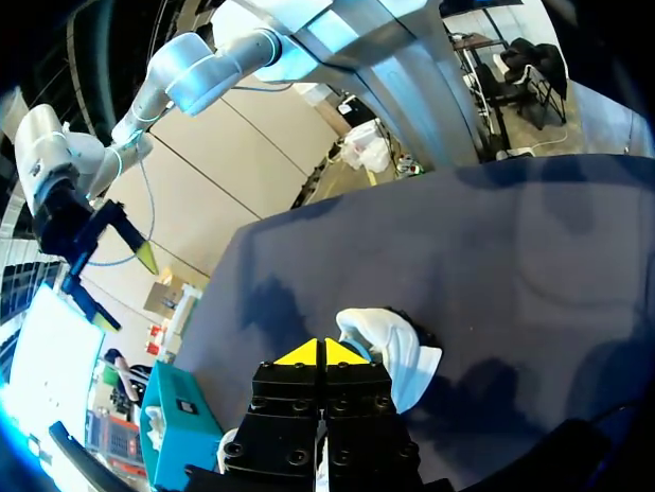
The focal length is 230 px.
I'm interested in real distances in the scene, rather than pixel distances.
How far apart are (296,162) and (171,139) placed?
150.1 cm

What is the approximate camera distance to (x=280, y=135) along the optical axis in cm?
240.6

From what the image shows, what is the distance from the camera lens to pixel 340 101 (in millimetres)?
2338

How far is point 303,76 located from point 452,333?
656 millimetres

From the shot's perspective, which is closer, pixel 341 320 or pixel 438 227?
pixel 341 320

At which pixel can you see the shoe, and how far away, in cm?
(393, 350), 16.4 cm

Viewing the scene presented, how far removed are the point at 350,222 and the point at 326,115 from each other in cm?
275.6

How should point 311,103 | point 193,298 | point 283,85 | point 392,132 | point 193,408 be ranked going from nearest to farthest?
point 193,408
point 392,132
point 193,298
point 283,85
point 311,103

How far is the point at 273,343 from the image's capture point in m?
0.41

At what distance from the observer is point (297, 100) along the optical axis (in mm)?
2447

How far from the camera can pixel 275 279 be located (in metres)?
0.54

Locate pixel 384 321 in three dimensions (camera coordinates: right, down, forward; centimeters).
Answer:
(4.7, 6.3, 17.5)

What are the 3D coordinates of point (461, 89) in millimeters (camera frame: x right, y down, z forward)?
(395, -463, 449)

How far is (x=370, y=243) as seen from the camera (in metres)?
0.39

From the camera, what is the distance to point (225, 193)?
6.785 ft

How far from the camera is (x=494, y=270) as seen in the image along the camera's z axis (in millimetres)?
215

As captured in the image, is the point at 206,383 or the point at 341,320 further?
the point at 206,383

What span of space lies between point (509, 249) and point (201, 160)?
235.9 cm
